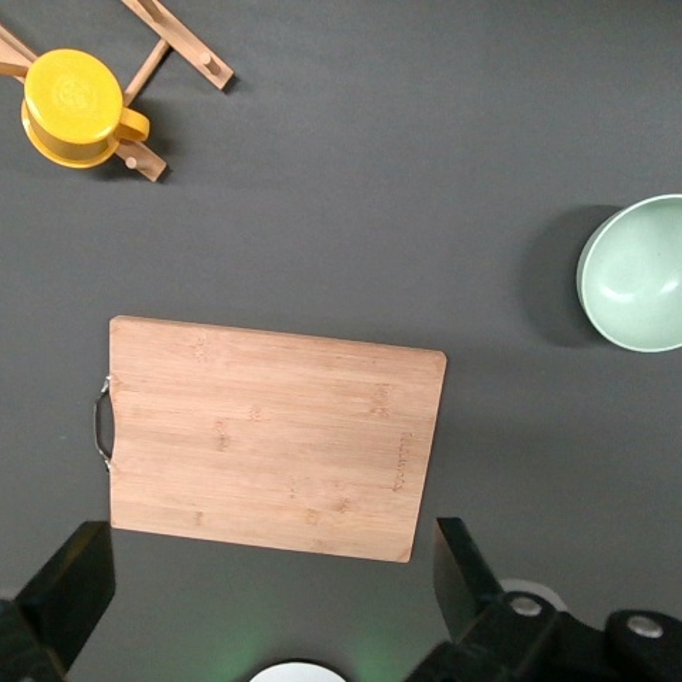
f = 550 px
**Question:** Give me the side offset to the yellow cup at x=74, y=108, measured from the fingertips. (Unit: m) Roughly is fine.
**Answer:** left by 0.16

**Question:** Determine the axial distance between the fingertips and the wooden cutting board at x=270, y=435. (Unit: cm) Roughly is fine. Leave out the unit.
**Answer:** 39

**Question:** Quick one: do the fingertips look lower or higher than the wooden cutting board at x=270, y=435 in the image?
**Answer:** Lower.

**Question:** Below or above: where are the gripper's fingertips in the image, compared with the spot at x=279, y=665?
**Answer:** Above.

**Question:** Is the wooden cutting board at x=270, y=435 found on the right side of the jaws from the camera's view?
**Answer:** Nope.

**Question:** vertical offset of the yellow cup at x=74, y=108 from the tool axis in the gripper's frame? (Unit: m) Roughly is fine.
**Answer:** up by 0.21

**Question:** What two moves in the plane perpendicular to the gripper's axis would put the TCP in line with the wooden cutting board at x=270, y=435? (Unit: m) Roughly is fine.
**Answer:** left by 0.03, then down by 0.06

